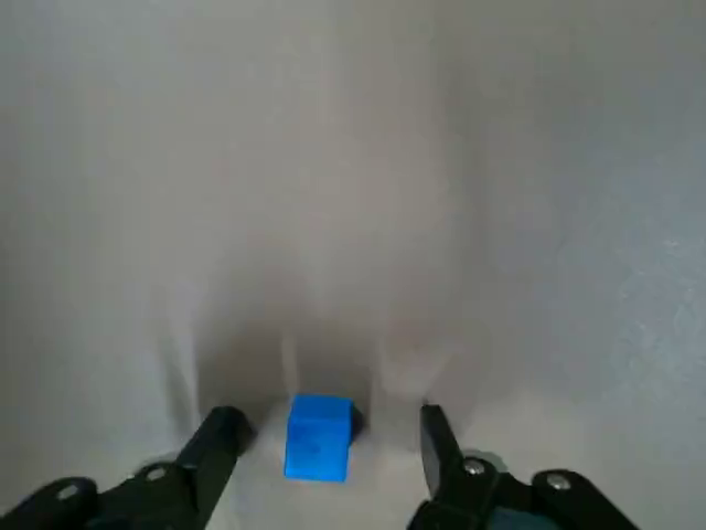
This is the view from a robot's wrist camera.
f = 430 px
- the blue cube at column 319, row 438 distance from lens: 130mm.
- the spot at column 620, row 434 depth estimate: 160mm.
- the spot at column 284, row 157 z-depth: 144mm.
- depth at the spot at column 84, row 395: 147mm.
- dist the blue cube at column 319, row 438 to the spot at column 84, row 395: 85mm.
